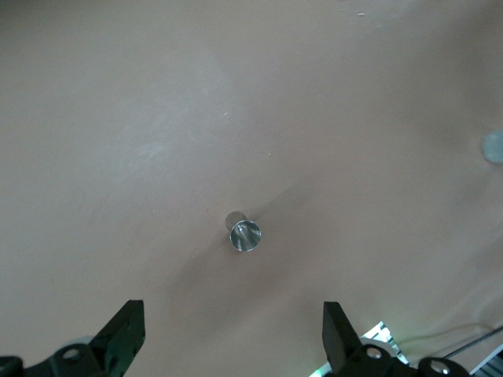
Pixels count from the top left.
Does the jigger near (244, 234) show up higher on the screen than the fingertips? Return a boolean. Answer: True
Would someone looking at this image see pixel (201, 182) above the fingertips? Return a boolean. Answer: True
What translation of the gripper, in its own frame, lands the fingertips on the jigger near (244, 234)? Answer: 0.5 centimetres to the left; 3.1 centimetres down; 31.1 centimetres forward
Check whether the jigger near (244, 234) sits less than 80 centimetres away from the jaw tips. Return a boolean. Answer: True
